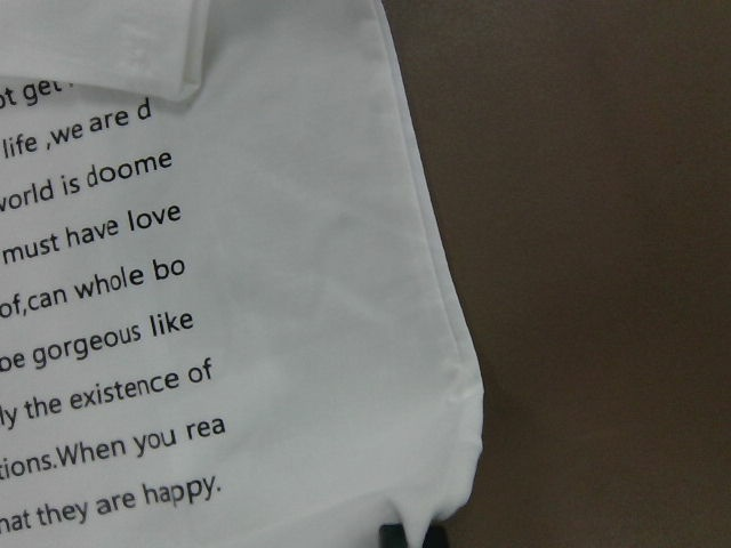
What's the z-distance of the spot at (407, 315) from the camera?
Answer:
21.0 cm or so.
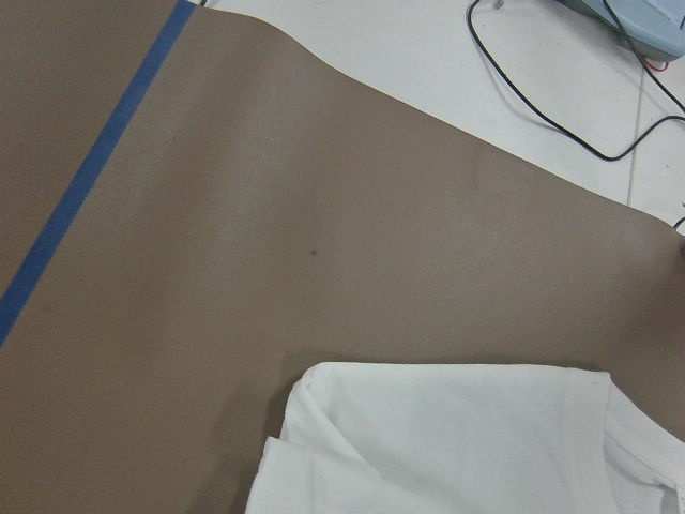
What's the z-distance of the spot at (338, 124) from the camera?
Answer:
29.9 cm or so.
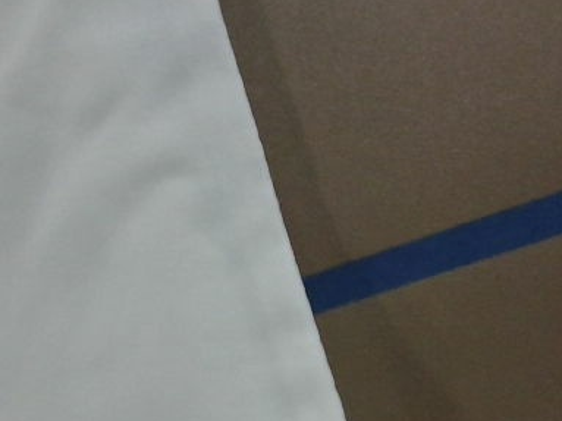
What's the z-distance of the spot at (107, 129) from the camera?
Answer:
17.3 cm or so.
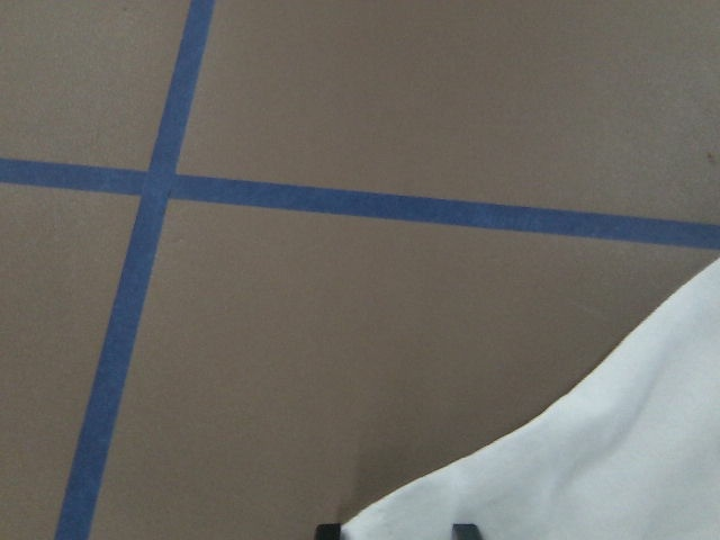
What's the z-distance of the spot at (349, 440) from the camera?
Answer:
16.5 cm or so.
